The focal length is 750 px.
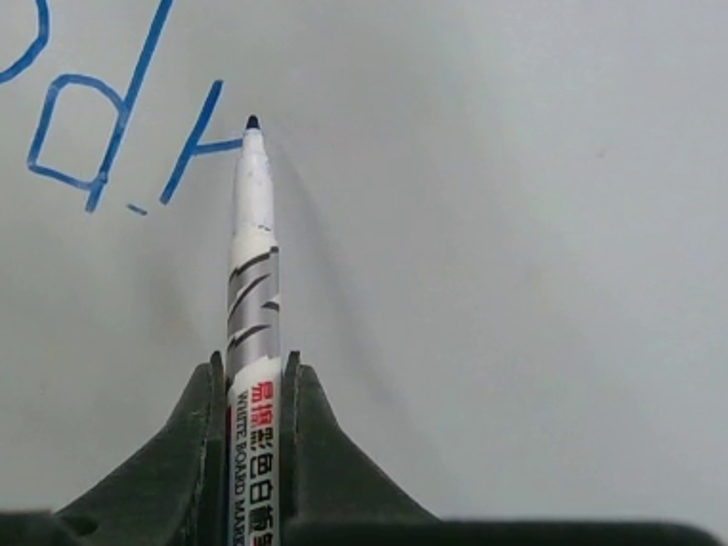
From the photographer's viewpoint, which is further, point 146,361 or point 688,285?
point 146,361

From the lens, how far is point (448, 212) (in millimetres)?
193

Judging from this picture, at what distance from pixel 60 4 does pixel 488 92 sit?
0.329 feet

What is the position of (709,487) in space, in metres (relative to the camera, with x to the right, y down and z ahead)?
(0.108, 0.068, 0.245)

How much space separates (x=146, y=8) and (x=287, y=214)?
6.1cm

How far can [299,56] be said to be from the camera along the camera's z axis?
17.1 centimetres

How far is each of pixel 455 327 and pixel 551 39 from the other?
3.21 inches

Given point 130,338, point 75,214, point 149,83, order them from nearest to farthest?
point 149,83 < point 75,214 < point 130,338

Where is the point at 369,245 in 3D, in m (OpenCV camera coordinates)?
(0.001, -0.007, 0.199)

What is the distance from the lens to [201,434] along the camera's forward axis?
0.350 feet

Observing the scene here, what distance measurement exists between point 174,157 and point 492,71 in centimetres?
8.0

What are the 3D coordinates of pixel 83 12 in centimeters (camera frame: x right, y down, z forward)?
(-6.5, -6.0, 16.8)

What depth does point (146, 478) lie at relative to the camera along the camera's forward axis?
88 mm

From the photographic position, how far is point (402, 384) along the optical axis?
22.5cm

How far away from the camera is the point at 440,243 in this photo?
19.8 cm

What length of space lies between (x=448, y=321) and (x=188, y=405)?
10.7cm

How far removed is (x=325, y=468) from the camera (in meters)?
0.090

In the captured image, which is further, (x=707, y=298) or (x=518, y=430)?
(x=518, y=430)

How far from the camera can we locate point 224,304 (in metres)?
0.212

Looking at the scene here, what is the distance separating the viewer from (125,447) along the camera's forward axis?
250mm

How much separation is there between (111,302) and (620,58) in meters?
0.149

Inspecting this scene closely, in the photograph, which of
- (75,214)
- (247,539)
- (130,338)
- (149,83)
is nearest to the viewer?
(247,539)

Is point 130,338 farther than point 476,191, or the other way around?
point 130,338
